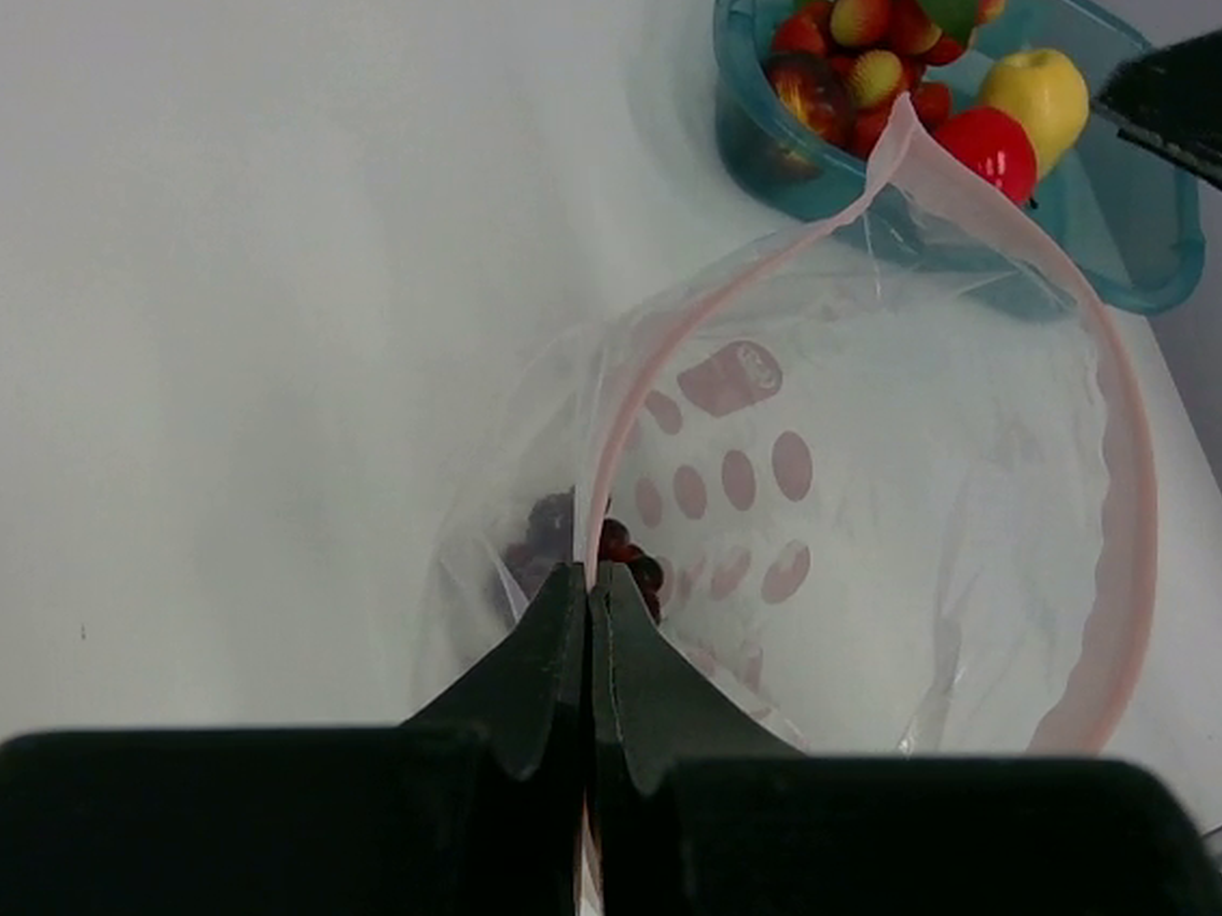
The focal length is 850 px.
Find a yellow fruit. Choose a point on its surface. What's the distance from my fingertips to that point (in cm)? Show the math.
Where the fingertips would meet: at (589, 586), depth ≈ 14.9 cm
Yellow fruit: at (1035, 87), depth ≈ 57.0 cm
Ahead = object depth - fingertip depth = 57.0 - 14.9 = 42.1 cm
Right of the fingertips ≈ 30.8 cm
Down from the fingertips ≈ -28.6 cm
Distance = √(ahead² + right² + down²) = √(42.1² + 30.8² + (-28.6)²) = 59.5 cm
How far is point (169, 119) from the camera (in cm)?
44.0
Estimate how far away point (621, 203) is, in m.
0.52
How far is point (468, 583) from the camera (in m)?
0.42
